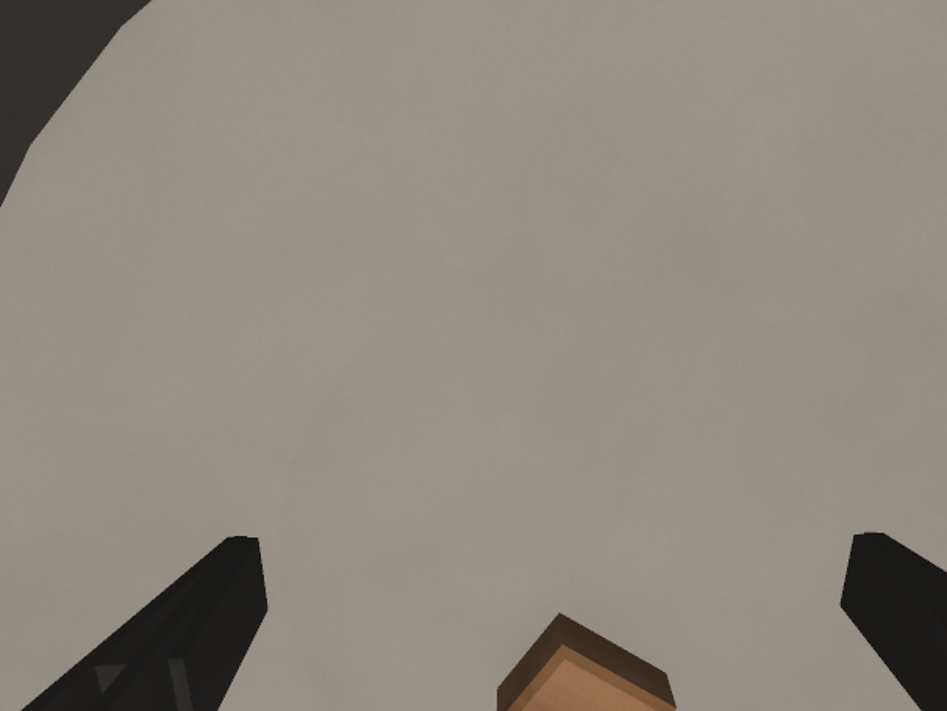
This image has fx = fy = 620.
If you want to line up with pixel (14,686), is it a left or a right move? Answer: left
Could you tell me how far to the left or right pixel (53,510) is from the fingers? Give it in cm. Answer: left: 8.6cm
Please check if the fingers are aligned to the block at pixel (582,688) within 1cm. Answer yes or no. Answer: no
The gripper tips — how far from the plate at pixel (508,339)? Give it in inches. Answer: around 1.6in
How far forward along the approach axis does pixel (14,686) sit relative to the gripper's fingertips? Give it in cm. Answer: around 0.5cm
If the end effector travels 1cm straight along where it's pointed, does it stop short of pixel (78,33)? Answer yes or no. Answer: yes
